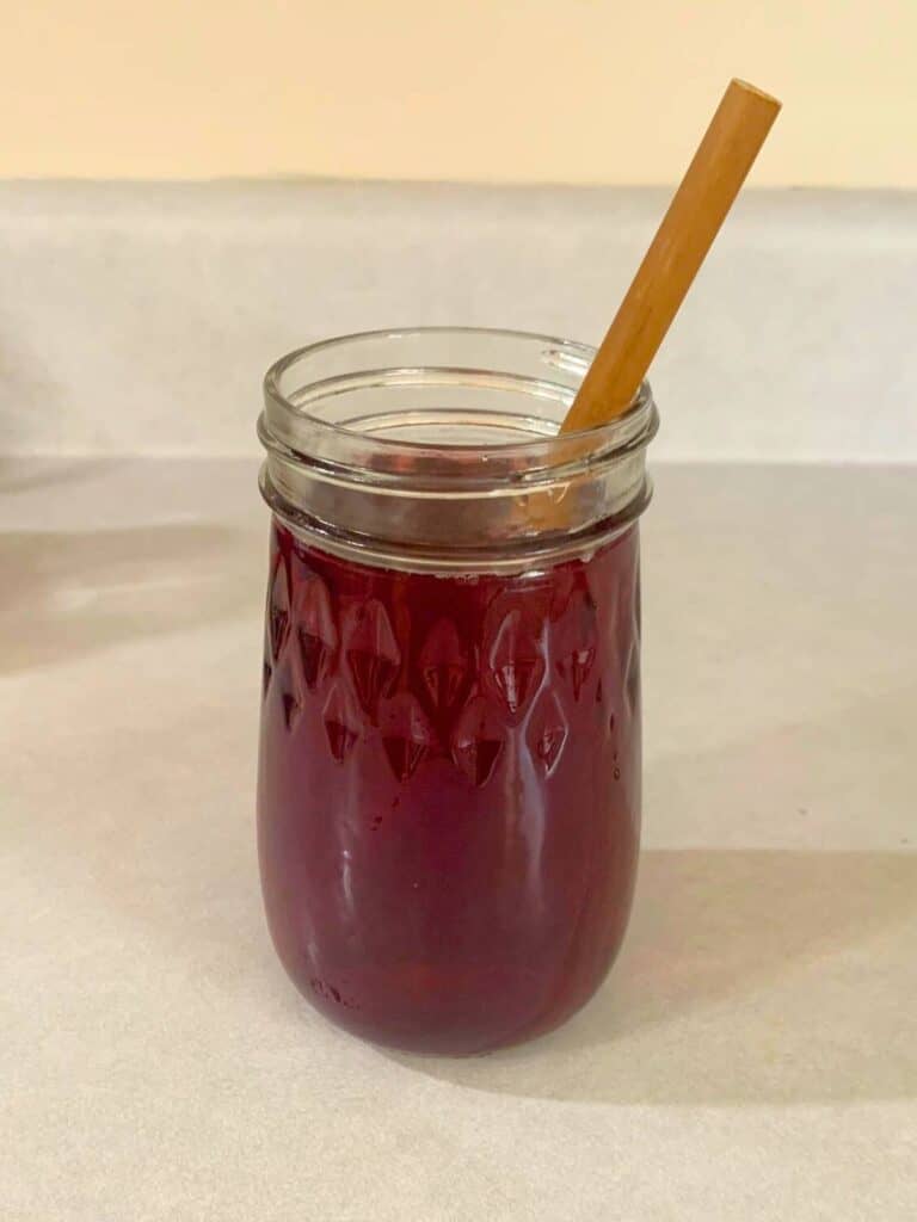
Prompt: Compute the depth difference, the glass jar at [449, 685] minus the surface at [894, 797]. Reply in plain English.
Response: Estimated -12.9 centimetres.

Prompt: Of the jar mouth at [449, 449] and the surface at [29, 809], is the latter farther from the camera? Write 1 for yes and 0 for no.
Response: 1

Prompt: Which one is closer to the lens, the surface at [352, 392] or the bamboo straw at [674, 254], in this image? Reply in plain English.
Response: It's the bamboo straw at [674, 254].

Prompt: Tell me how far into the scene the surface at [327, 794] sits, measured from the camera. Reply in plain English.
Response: It's about 36.8 centimetres away.

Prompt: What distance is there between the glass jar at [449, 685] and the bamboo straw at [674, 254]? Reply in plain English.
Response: About 8.6 centimetres.

